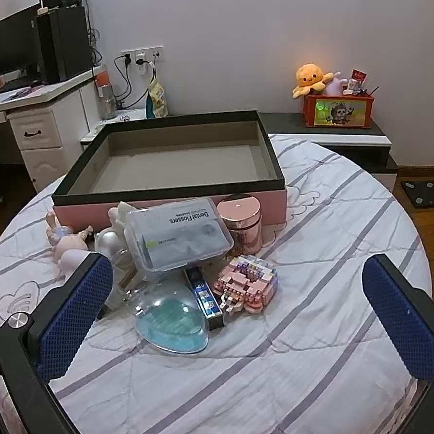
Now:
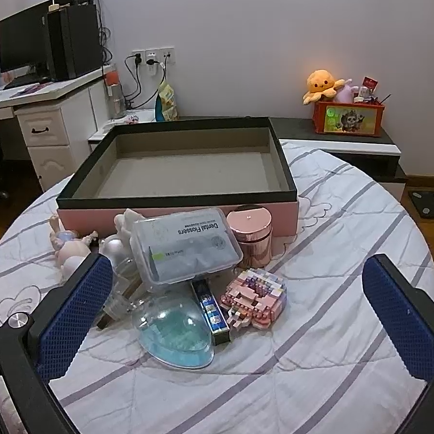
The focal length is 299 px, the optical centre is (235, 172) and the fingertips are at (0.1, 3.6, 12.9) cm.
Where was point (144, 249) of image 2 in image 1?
[138, 239]
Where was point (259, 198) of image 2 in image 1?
[248, 187]
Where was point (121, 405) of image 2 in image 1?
[119, 392]
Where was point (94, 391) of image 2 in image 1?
[93, 379]
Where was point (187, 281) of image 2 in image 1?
[180, 268]
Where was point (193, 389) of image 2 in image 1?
[189, 374]
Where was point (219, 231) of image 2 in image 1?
[210, 219]
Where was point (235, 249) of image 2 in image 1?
[226, 236]
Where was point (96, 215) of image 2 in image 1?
[91, 210]
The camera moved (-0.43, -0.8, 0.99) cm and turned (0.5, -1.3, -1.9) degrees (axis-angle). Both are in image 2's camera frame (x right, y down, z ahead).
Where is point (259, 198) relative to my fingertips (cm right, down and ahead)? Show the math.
Match in image 1: (248, 187)
Lens distortion: small
Without the rotation = (248, 187) rotated by (-0.5, 1.3, 1.9) degrees = (254, 190)
Parallax in y = 190 - 198 = -8 px, too small to triangulate
Depth ≈ 31.1 cm
Right of the camera = (x - centre x) · depth / focal length = (259 - 235) · 31.1 / 299 = 2.5 cm
Down from the camera = (y - centre y) · depth / focal length = (198 - 172) · 31.1 / 299 = 2.7 cm
Offset = (right, down, depth) - fingertips = (2.5, 2.7, 31.1) - (0.1, 3.6, 12.9) = (2.4, -0.9, 18.2) cm
Between the fingers? no
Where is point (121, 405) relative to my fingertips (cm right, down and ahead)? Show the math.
Match in image 1: (119, 392)
Lens distortion: too large to triangulate
Depth ≈ 16.0 cm
Right of the camera ≈ -8.5 cm
Down from the camera ≈ 17.5 cm
Offset = (right, down, depth) - fingertips = (-8.5, 17.5, 16.0) - (0.1, 3.6, 12.9) = (-8.6, 13.9, 3.1) cm
Between the fingers? no
